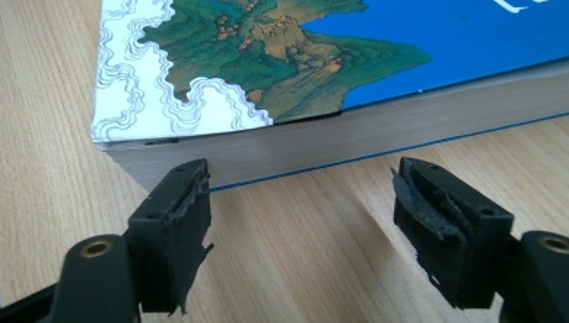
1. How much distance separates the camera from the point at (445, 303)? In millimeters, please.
About 105 millimeters
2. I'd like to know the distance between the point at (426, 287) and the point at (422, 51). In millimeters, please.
About 75 millimeters
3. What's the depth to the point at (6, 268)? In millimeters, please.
About 103 millimeters
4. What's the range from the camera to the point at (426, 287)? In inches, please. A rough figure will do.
About 4 inches
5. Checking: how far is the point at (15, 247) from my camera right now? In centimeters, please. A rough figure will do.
About 11 centimeters
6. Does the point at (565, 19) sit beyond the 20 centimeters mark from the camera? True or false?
False
